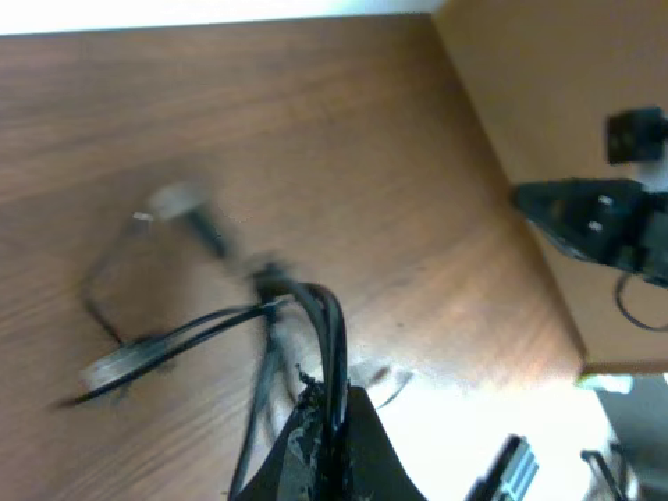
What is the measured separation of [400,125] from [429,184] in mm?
110

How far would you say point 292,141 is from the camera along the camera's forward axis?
60.3 centimetres

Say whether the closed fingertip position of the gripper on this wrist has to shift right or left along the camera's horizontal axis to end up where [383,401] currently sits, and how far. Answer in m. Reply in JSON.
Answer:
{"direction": "right", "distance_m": 0.063}

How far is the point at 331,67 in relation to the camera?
691mm

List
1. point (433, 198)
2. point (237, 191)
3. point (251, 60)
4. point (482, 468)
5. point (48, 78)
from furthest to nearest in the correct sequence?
point (433, 198)
point (482, 468)
point (251, 60)
point (237, 191)
point (48, 78)

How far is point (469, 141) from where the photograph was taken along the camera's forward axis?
35.04 inches

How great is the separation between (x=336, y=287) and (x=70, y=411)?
0.316m

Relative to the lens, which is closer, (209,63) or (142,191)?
(142,191)

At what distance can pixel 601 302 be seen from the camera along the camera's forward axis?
0.916m

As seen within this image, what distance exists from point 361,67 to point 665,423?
3.034 meters

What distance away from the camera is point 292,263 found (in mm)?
552

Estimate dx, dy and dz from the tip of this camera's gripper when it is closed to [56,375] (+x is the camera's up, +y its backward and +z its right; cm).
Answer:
(-7.0, -28.2, -23.2)

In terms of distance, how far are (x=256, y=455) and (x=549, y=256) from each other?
76.1 centimetres

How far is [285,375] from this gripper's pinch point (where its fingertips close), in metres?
0.426

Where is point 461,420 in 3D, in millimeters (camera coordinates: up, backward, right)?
(-253, -664, 189)

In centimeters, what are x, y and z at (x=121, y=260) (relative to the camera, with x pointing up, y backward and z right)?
(-1.0, -43.2, -20.1)

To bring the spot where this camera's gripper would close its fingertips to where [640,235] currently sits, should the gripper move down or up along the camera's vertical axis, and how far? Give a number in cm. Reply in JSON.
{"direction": "up", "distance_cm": 4.4}

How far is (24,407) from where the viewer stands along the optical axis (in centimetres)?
35.8

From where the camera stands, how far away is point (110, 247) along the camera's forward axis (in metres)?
0.429

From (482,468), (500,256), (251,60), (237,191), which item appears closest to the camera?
(237,191)

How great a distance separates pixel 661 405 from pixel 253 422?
306.4 centimetres

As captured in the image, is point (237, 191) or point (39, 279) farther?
point (237, 191)

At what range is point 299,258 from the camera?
560mm

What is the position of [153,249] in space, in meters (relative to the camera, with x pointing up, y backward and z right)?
(0.001, -0.453, -0.179)

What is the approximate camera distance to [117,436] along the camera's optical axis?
0.392 meters

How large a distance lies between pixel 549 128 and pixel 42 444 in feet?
2.973
